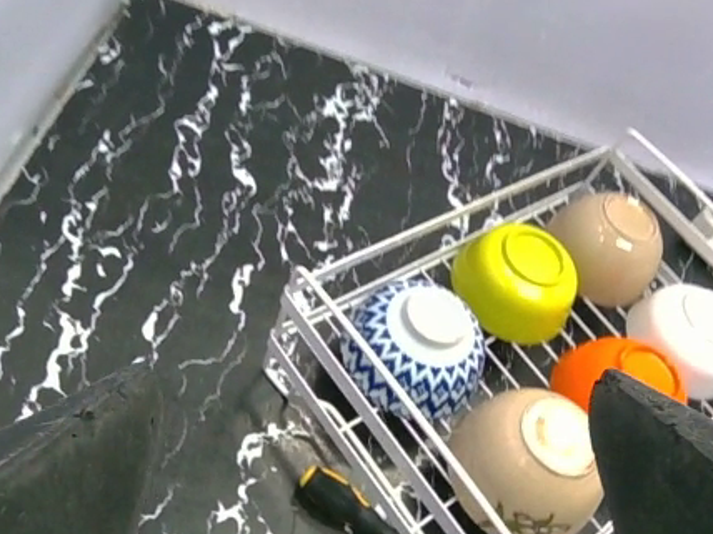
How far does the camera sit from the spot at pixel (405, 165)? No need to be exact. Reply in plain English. The distance between the lens and the spot at pixel (405, 165) is 77 cm.
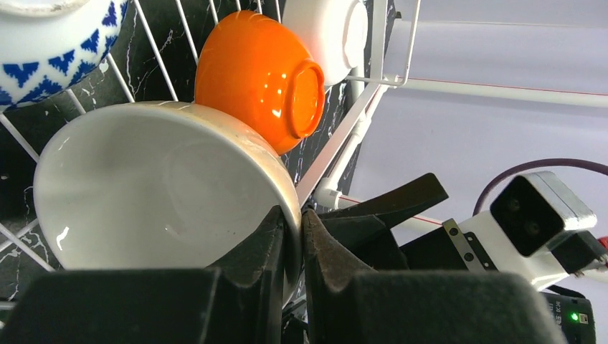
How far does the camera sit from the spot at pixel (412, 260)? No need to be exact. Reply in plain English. The distance between the lens and the spot at pixel (412, 260) is 23 cm.
